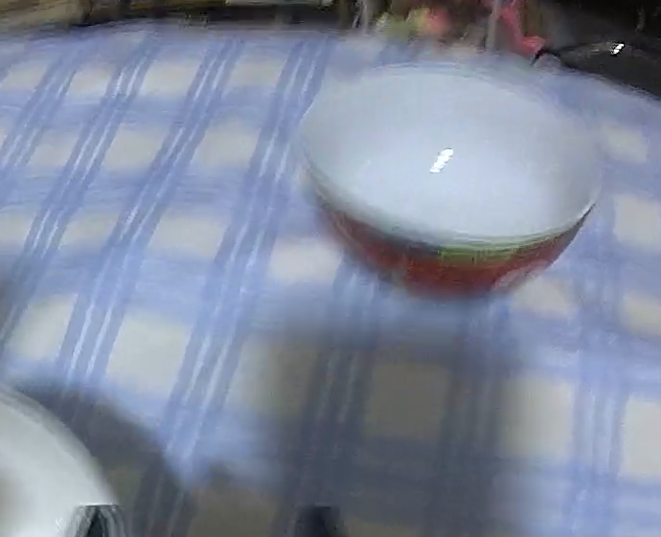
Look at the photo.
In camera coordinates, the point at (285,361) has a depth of 8.6 in.
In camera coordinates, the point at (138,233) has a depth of 9.8 in.
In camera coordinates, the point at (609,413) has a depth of 7.7 in.
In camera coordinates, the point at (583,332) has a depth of 8.4 in.
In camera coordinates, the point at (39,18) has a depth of 36.5 in.
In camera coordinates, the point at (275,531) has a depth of 7.3 in.
